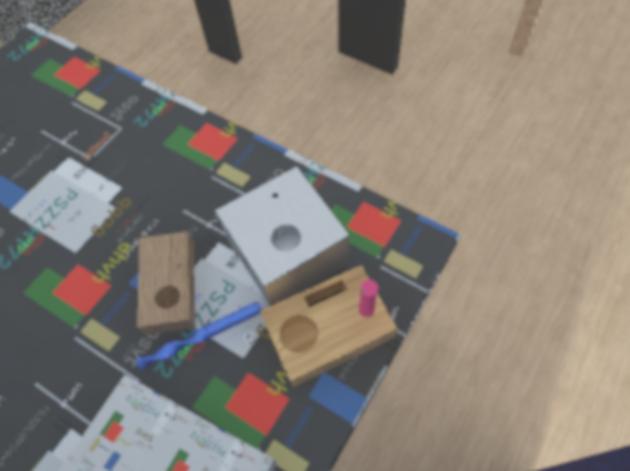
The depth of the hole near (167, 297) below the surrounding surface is 21 millimeters.
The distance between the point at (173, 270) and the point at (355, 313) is 184 millimeters.
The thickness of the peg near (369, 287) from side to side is 15 millimeters.
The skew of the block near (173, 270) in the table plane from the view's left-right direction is 82°.
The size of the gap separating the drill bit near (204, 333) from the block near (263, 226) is 8 millimeters.
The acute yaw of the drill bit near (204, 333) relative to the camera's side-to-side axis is 26°.
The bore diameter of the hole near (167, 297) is 24 millimeters.
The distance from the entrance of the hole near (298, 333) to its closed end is 19 millimeters.
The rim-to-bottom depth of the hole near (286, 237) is 21 millimeters.
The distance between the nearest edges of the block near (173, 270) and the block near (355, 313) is 66 millimeters.
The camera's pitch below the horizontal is 62°.
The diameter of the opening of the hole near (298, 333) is 36 millimeters.
